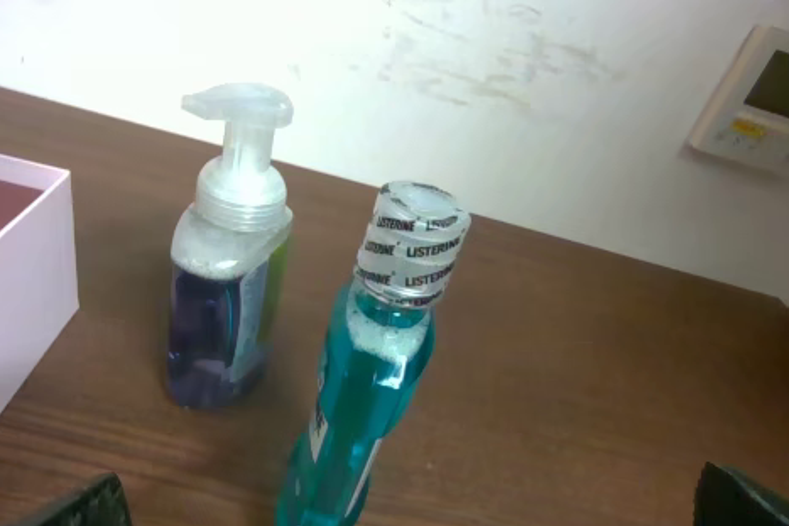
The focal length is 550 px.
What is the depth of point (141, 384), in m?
0.31
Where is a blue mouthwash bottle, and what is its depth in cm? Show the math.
Position in the image: (379, 345)
Opposite edges: (320, 364), (412, 391)
Apparent size = sqrt((412 - 320)^2 + (391 - 364)^2) = 96 px
Real size: about 3.5 cm
Distance = focal length * real size / apparent size = 550 * 3.5 / 96 = 20.1 cm
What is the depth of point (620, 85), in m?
0.55
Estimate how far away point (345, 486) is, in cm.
21.8
